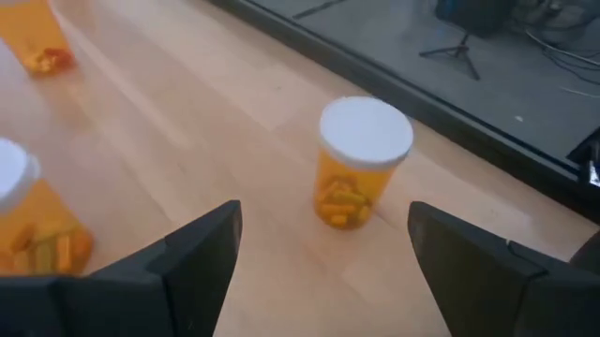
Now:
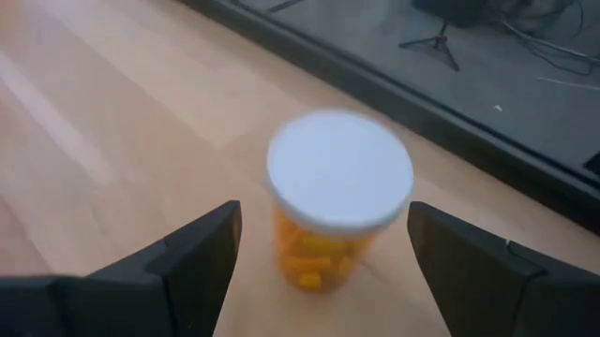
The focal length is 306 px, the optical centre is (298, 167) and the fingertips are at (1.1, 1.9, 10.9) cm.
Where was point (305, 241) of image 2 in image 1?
[335, 195]
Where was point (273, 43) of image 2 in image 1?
[308, 49]
